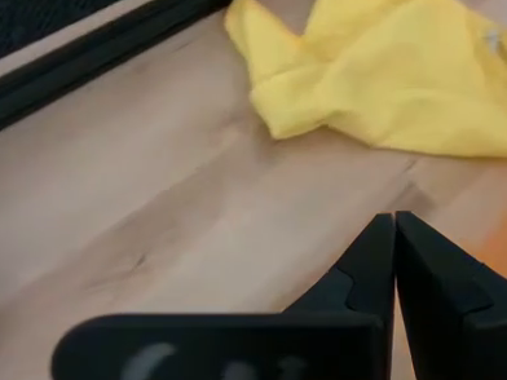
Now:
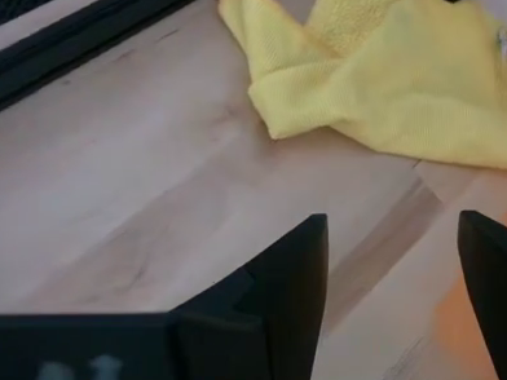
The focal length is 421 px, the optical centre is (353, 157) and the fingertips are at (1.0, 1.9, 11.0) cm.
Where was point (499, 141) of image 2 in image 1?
[493, 132]
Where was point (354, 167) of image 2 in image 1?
[351, 164]
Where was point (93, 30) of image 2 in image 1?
[111, 44]
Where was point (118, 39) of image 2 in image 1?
[134, 52]
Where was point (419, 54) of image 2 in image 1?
[410, 55]
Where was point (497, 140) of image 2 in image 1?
[491, 131]
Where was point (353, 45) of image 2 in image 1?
[345, 49]
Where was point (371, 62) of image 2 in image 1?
[362, 62]
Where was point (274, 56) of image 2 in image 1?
[272, 63]
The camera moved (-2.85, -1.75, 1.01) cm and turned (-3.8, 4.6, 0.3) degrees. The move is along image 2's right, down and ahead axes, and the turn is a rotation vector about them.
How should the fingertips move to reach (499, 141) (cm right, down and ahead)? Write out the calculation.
Match in image 1: (493, 132)
Lens distortion: small
With the camera's turn undone = (493, 132) rotated by (3.8, -4.6, -0.3) degrees = (457, 104)
Parallax in x = 457 - 499 = -42 px
Pixels from centre = 457 - 353 = 104 px
Depth = (focal length * move right - pixels from centre * move ahead) / parallax = (421 * (-2.85) - 104 * 1.01) / (-42) = (-1199.85 - 105.04) / (-42) = -1304.89 / (-42) = 31.1 cm
Right of the camera ≈ 10.9 cm
Down from the camera ≈ -1.2 cm
From the fingertips = (right, down, depth) - fingertips = (10.9, -1.2, 31.1) - (1.0, 1.9, 11.0) = (9.9, -3.1, 20.1) cm
Would the fingertips close on that exact spot? no
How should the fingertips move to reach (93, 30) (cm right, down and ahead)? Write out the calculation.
Match in image 1: (111, 44)
Lens distortion: small
With the camera's turn undone = (111, 44) rotated by (3.8, -4.6, -0.3) degrees = (57, 8)
Parallax in x = 57 - 93 = -36 px
Pixels from centre = 57 - 353 = -296 px
Depth = (focal length * move right - pixels from centre * move ahead) / parallax = (421 * (-2.85) - (-296) * 1.01) / (-36) = (-1199.85 - (-298.96)) / (-36) = -900.89 / (-36) = 25.0 cm
Right of the camera ≈ -15.6 cm
Down from the camera ≈ -7.7 cm
From the fingertips = (right, down, depth) - fingertips = (-15.6, -7.7, 25.0) - (1.0, 1.9, 11.0) = (-16.6, -9.6, 14.0) cm
Would the fingertips close on that exact spot? no
